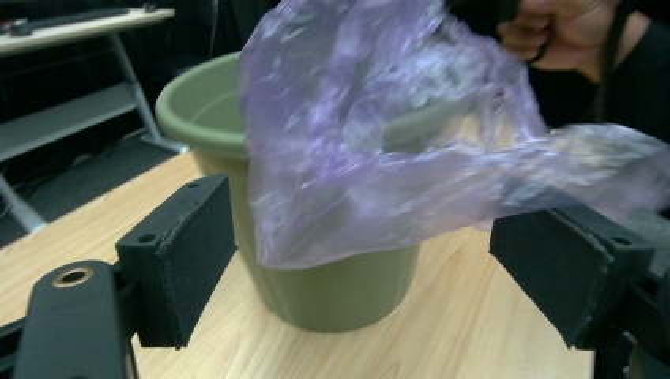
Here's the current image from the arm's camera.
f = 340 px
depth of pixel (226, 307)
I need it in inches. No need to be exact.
13 inches
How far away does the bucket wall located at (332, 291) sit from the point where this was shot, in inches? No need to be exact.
10 inches
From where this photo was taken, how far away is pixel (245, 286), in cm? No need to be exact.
34 centimeters
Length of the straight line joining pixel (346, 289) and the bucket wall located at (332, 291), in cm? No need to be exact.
1 centimeter
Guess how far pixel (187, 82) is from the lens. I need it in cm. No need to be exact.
27 centimeters
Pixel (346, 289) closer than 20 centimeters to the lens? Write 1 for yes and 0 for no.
0
